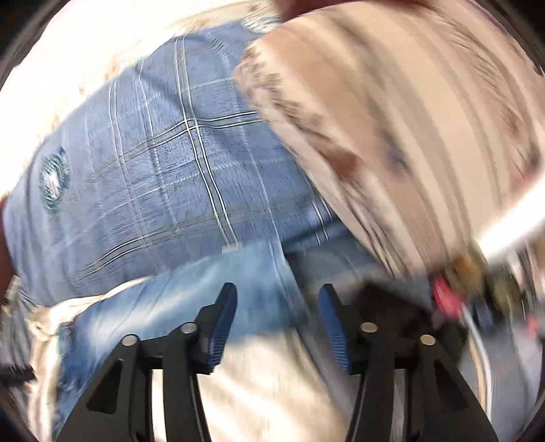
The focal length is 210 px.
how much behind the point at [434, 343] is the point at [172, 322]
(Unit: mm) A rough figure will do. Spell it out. one hundred seventy-two millimetres
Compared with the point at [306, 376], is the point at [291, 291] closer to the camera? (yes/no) no
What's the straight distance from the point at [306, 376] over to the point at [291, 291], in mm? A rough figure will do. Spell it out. one hundred millimetres
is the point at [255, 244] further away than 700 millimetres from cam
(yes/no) no
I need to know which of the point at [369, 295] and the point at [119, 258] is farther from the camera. the point at [119, 258]
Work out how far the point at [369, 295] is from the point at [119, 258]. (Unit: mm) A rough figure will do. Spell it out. four hundred eighteen millimetres
